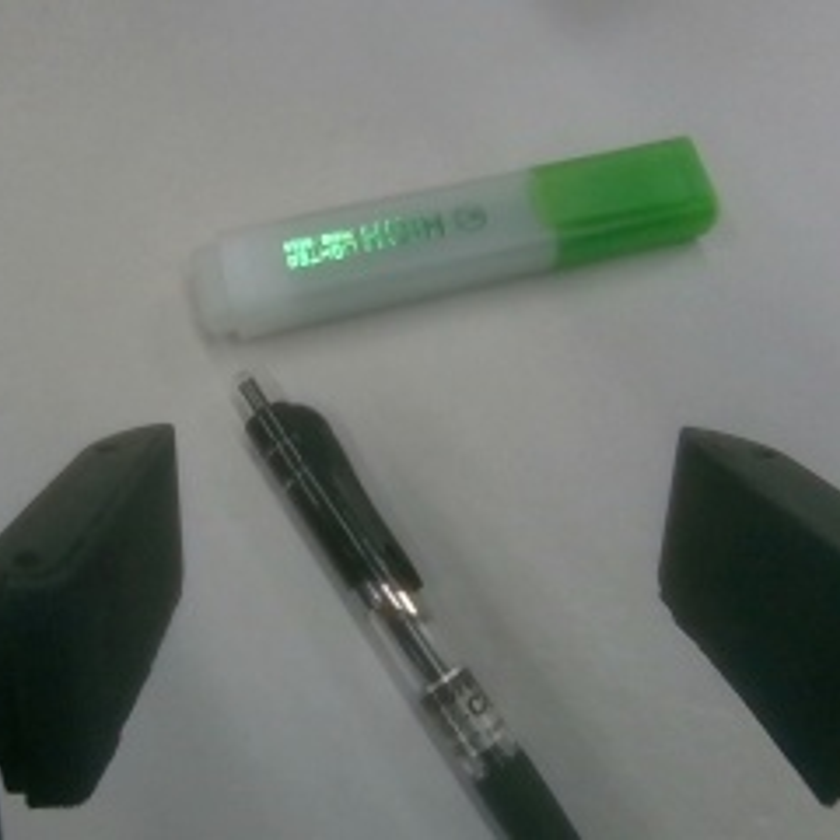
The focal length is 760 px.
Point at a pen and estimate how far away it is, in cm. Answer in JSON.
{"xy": [288, 428], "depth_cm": 16.4}
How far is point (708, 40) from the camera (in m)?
0.20
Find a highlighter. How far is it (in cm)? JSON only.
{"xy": [372, 253], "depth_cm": 17.0}
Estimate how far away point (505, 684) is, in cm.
15.6
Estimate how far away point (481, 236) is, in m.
0.17
